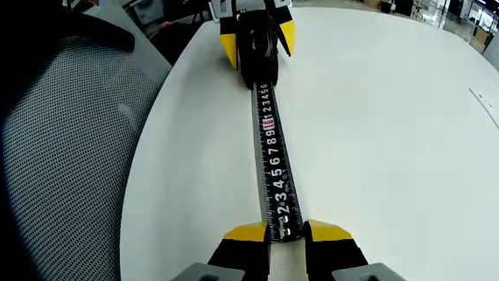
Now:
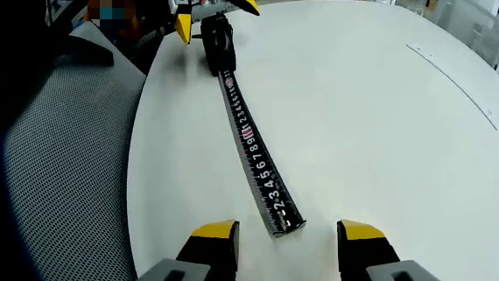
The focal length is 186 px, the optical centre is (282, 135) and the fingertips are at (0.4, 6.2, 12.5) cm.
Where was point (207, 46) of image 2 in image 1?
[242, 49]
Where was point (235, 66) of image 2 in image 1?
[276, 77]
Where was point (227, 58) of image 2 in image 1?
[267, 68]
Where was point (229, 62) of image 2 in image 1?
[270, 74]
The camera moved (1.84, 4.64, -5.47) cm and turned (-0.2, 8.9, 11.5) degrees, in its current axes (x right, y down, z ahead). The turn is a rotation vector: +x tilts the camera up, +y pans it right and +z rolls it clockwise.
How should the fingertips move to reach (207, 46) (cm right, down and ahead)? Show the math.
Match in image 1: (242, 49)
Lens distortion: too large to triangulate
Depth by eye ≈ 24.4 cm
Right of the camera ≈ -11.6 cm
Down from the camera ≈ -13.6 cm
Offset = (right, down, depth) - fingertips = (-11.6, -13.6, 24.4) - (0.4, 6.2, 12.5) = (-12.0, -19.8, 11.9) cm
Is that point where the fingertips would close? no
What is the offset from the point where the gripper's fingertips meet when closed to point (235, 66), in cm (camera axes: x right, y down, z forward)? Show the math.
Match in image 1: (276, 77)
Lens distortion: too large to triangulate
Depth by eye ≈ 26.4 cm
Right of the camera ≈ -7.3 cm
Down from the camera ≈ -10.7 cm
Offset = (right, down, depth) - fingertips = (-7.3, -10.7, 26.4) - (0.4, 6.2, 12.5) = (-7.7, -16.9, 13.9) cm
Is that point where the fingertips would close? no
